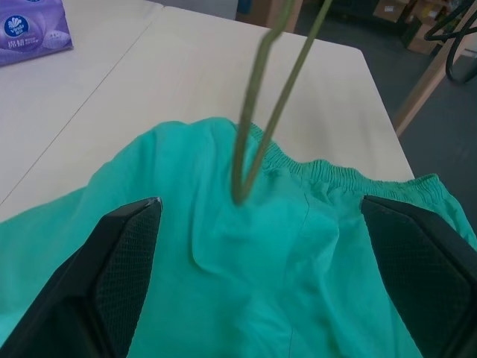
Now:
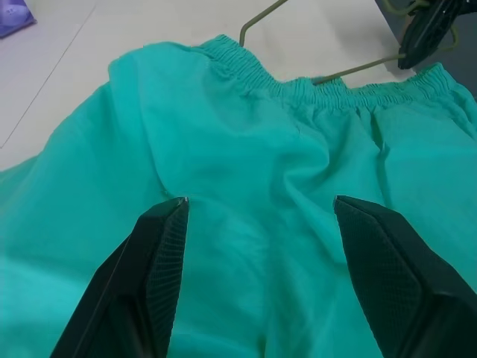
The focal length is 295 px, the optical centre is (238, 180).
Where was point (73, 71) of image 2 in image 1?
[104, 107]
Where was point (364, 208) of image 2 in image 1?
on the gripper
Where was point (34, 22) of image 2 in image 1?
[71, 48]
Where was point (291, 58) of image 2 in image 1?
[309, 138]
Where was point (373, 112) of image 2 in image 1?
hidden
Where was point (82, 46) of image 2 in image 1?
[115, 83]
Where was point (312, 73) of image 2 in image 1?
[327, 157]
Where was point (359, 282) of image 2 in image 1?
on the gripper
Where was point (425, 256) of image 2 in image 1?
on the gripper
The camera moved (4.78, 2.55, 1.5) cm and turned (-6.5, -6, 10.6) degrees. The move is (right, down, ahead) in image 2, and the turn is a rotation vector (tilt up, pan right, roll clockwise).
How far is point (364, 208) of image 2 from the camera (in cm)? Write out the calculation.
Match in image 1: it moves with the camera, so can't triangulate
Depth by eye ≈ 8.5 cm
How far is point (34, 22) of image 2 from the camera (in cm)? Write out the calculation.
Match in image 1: (71, 48)
Lens distortion: small
With the camera's turn undone = (71, 48) rotated by (6.5, 6, -10.6) degrees = (78, 46)
Parallax in x = 78 − 34 = 44 px
Pixels from centre = 78 − 238 = -160 px
Depth = (focal length × move right − pixels from centre × move ahead) / parallax = (295 × 4.78 − (-160) × 1.5) / 44 = (1410.1 − (-240)) / 44 = 1650.1 / 44 = 37.5 cm
